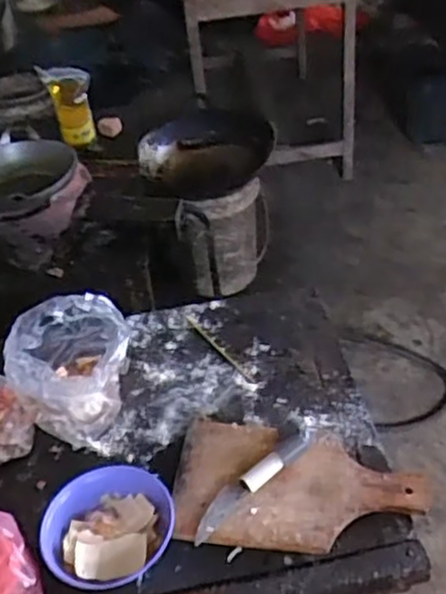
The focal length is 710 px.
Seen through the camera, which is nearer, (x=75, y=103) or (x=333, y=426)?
(x=333, y=426)

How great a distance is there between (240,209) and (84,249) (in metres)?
0.59

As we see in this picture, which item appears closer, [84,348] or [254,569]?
[254,569]

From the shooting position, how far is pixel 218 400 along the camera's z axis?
96.6cm

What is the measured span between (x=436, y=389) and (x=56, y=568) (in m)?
1.35

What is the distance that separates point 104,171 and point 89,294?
1105 millimetres

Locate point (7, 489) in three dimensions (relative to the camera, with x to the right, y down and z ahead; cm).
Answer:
(-27.4, 24.5, 89.6)

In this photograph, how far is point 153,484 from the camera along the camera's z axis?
2.699 feet

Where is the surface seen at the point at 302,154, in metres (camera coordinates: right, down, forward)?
(0.292, -0.524, 2.638)

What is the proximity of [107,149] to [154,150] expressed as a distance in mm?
157

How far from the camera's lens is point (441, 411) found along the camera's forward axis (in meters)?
1.81

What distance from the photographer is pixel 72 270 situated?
1.65 meters

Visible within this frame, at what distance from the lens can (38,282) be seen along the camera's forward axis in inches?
65.62

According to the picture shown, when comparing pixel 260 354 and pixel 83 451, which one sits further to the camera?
pixel 260 354

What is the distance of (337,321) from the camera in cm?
220.1

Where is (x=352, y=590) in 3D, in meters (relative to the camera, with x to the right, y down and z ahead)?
(0.140, 0.318, 0.756)

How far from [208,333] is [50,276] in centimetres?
68.8

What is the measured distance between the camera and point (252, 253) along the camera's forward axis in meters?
2.22

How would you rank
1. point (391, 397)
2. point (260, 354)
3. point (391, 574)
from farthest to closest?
point (391, 397) → point (260, 354) → point (391, 574)

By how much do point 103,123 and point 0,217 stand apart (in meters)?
0.69

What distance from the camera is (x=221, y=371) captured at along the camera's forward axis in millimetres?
1010

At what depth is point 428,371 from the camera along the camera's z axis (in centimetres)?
190.8

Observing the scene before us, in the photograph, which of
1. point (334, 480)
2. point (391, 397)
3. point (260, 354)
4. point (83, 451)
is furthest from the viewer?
point (391, 397)
